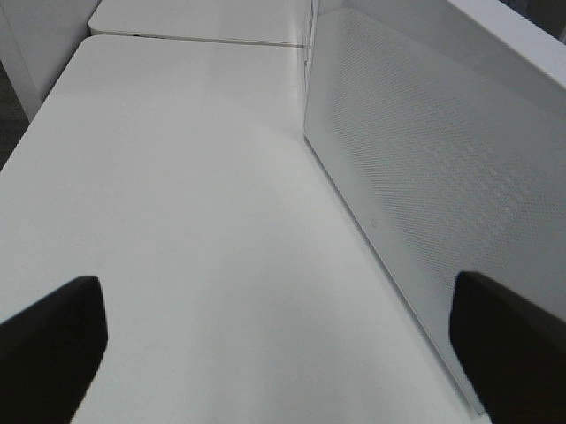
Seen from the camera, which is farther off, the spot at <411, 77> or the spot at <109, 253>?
the spot at <109, 253>

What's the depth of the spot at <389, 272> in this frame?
41.4 cm

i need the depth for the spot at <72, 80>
60.5 cm

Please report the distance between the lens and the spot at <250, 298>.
39.4 cm

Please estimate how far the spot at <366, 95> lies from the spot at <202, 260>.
21.5 cm

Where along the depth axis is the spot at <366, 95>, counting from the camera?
38.0 cm

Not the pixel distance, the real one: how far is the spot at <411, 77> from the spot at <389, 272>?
18.7 cm

